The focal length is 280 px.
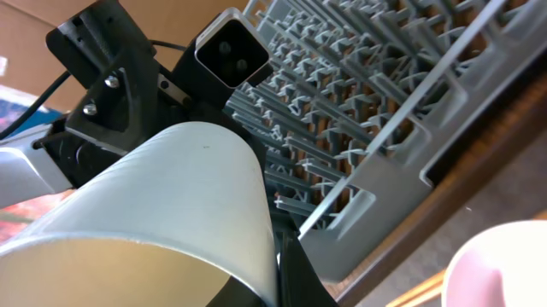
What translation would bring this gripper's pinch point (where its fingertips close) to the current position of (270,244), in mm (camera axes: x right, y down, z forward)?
(0, -8, -13)

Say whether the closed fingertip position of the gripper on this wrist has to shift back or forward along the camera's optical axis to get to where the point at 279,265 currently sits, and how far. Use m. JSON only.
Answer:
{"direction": "back", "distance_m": 0.025}

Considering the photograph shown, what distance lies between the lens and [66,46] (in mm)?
224

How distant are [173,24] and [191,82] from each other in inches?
23.48

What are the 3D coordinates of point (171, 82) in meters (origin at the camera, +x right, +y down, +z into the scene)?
(-0.075, -0.053, 0.210)

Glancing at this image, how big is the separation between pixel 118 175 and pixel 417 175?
244 millimetres

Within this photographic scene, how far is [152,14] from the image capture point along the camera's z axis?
2.245ft

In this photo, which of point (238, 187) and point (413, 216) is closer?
point (238, 187)

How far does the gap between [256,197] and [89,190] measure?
0.052 meters

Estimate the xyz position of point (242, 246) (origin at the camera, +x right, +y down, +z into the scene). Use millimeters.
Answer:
(-7, 23, 69)

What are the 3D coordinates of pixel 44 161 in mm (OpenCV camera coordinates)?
(-204, 8, 248)

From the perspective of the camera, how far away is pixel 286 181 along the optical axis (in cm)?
35.8

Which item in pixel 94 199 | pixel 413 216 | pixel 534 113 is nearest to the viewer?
pixel 94 199

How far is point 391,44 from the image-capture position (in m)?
0.346

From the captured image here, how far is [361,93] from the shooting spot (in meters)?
0.360

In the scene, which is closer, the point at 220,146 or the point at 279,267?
the point at 279,267

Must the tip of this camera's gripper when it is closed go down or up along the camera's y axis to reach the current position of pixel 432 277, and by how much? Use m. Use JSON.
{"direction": "down", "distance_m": 0.075}

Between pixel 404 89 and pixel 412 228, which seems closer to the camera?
pixel 412 228

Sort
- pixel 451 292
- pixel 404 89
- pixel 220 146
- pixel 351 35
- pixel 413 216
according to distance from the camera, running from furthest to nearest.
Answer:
pixel 351 35
pixel 404 89
pixel 413 216
pixel 451 292
pixel 220 146

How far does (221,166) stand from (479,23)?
0.670 ft

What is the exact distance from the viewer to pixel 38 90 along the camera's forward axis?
0.719m

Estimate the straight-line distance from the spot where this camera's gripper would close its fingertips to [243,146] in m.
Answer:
0.057

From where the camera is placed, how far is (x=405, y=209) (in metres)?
0.270

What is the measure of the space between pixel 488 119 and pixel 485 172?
0.163ft

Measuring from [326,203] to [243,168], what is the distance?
0.144m

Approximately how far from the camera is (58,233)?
0.060 metres

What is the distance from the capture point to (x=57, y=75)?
0.711 meters
